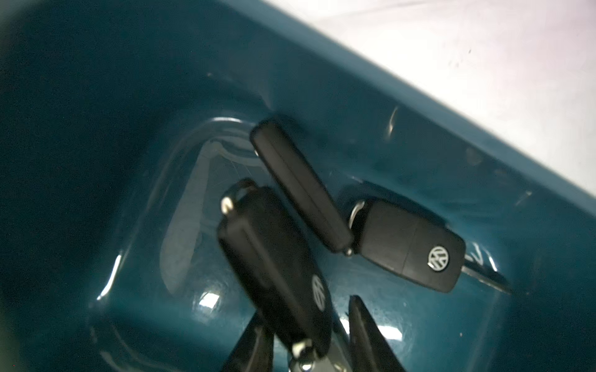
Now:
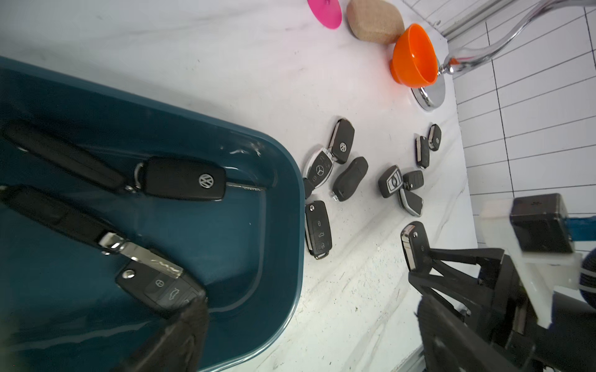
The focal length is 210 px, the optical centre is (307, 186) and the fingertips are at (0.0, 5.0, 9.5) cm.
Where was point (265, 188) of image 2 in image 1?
[509, 293]
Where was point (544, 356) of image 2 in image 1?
out of view
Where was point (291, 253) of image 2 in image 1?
out of view
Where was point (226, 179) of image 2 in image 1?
[463, 260]
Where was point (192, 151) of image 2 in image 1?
[428, 198]
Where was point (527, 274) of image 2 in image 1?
out of view
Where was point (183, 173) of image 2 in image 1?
[412, 236]
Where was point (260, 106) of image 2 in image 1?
[540, 137]
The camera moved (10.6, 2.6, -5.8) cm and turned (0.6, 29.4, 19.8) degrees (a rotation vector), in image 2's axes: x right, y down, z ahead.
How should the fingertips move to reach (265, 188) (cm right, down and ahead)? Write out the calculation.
Same point in image 1: (509, 293)
Lens distortion: small
With the camera's turn undone = (509, 293) rotated by (-0.6, -29.4, -19.8) degrees = (379, 227)
Parallax in x = 379 - 265 = 114 px
Pixels from centre = 379 - 307 = 72 px
Depth = (focal length · move right - pixels from centre · move ahead) / parallax = (210 · 10.6 - 72 · (-5.8)) / 114 = (2226 - (-417.6)) / 114 = 2643.6 / 114 = 23.2 cm
Right of the camera = (x - centre x) · depth / focal length = (265 - 307) · 23.2 / 210 = -4.6 cm
Down from the camera = (y - centre y) · depth / focal length = (188 - 186) · 23.2 / 210 = 0.2 cm
From the fingertips = (right, down, depth) - fingertips = (-4.6, 0.2, 23.2) - (0.0, 5.0, 9.5) = (-4.6, -4.8, 13.7) cm
If I closed now, would that point be between the fingertips? no
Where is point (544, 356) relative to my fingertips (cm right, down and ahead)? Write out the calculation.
Same point in image 1: out of view, so can't triangulate
Estimated depth ≈ 16.4 cm
Right of the camera ≈ 18.7 cm
Down from the camera ≈ 12.6 cm
From the fingertips = (right, down, depth) - fingertips = (18.7, 12.6, 16.4) - (0.0, 5.0, 9.5) = (18.7, 7.6, 6.9) cm
If I closed now, would that point be between the fingertips? no
